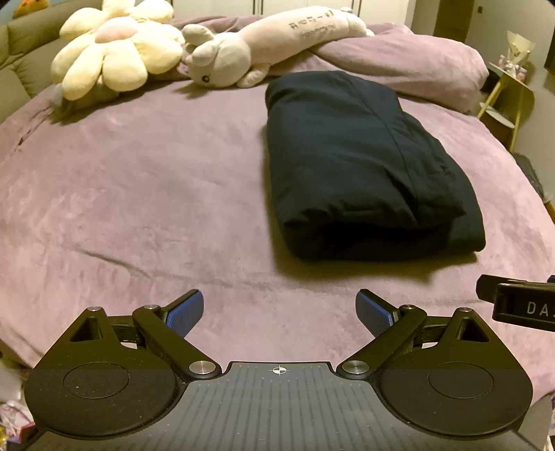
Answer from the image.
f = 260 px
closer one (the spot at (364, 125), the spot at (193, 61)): The spot at (364, 125)
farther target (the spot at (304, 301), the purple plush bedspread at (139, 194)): The purple plush bedspread at (139, 194)
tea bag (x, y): No tea bag in this image
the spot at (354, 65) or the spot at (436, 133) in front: The spot at (436, 133)
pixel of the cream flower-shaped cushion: (114, 52)
